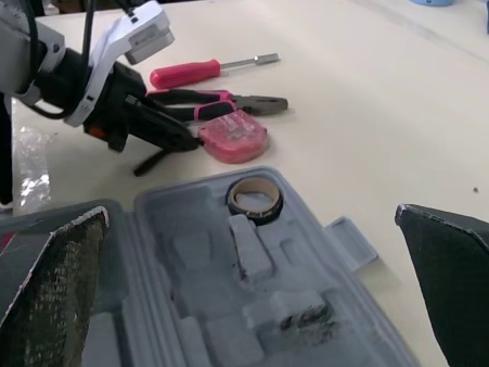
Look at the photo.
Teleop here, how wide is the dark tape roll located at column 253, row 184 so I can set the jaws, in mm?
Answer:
44
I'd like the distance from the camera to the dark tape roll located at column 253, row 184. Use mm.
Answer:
342
